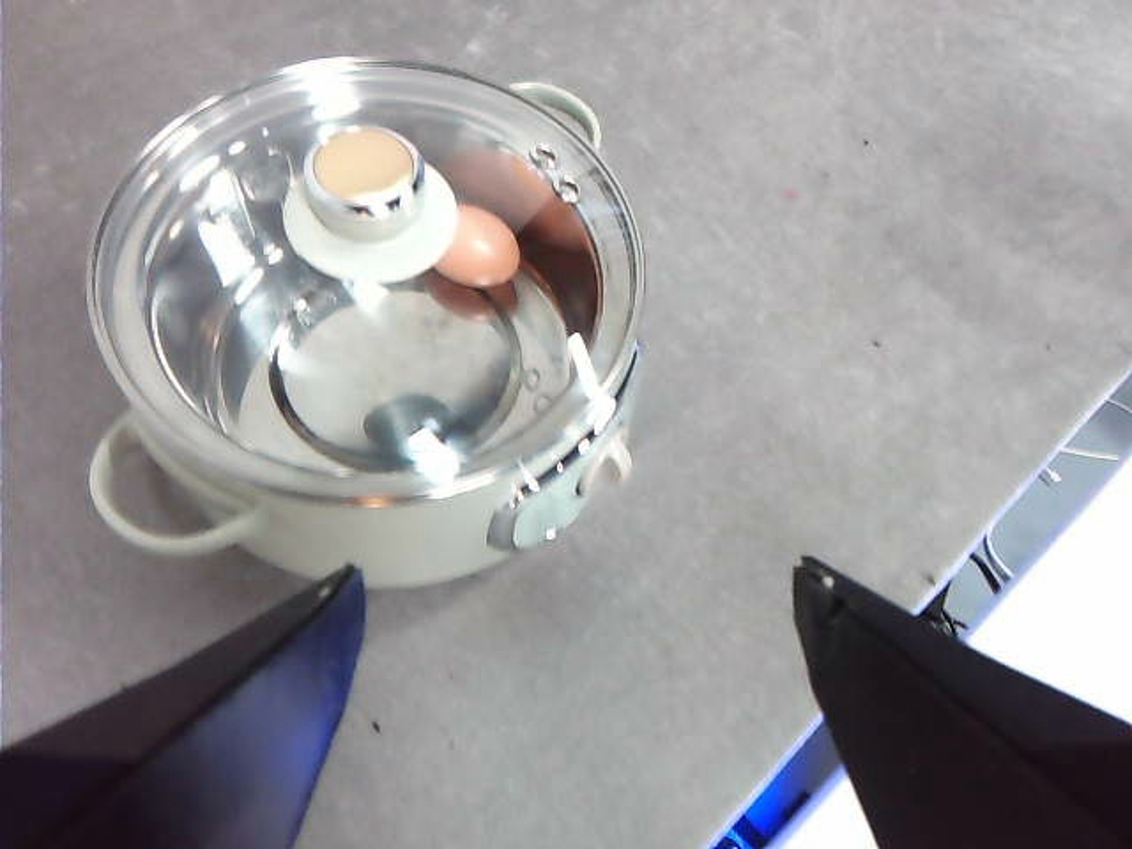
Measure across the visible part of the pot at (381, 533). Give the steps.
Physical size ≈ 23.4 cm
Edges: (87, 301), (637, 344)
Size in the image = √((637 − 87)² + (344 − 301)²) = 552 px
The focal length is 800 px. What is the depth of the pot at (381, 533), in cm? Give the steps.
Depth = focal length × physical size ÷ size in the image = 800 × 23.4 ÷ 552 = 33.9 cm
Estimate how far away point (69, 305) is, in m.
0.49
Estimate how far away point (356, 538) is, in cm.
33.7
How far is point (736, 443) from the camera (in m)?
0.50
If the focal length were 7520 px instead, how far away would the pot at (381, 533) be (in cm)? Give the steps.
Depth = focal length × physical size ÷ size in the image = 7520 × 23.4 ÷ 552 = 318.8 cm
